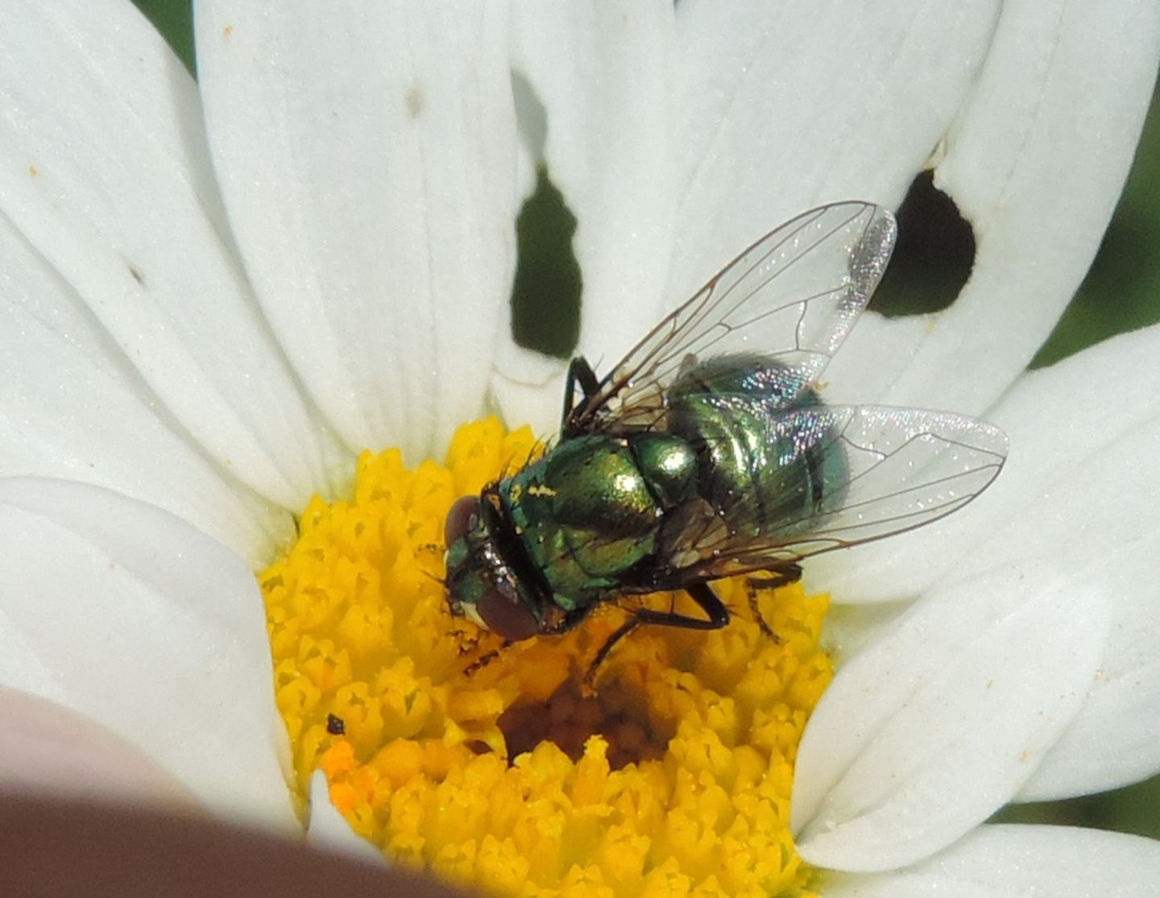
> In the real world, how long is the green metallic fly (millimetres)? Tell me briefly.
around 11mm
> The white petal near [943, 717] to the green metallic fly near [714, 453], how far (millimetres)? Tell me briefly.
Approximately 7mm.
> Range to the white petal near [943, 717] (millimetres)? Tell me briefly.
Roughly 47mm from the viewpoint.
